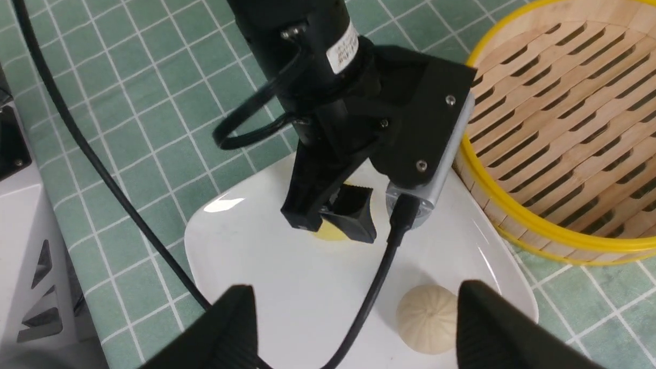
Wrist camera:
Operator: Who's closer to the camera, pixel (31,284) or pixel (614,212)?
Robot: Pixel (614,212).
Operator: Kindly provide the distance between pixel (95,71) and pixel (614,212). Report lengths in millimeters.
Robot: 527 mm.
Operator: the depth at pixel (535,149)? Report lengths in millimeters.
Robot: 413 mm.
